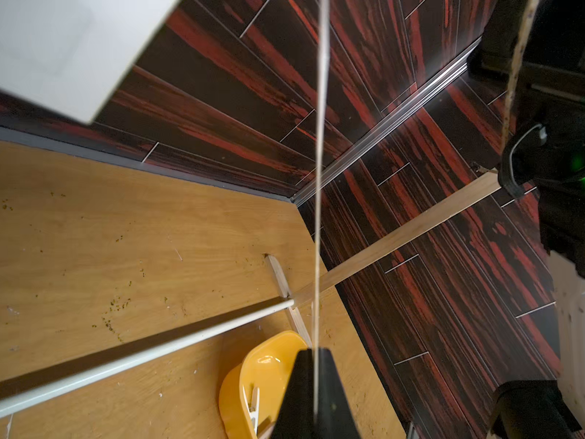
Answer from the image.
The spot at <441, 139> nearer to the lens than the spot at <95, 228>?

No.

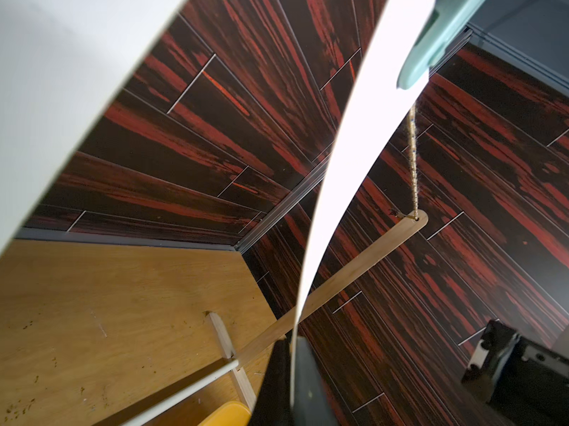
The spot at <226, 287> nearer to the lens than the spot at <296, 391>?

No.

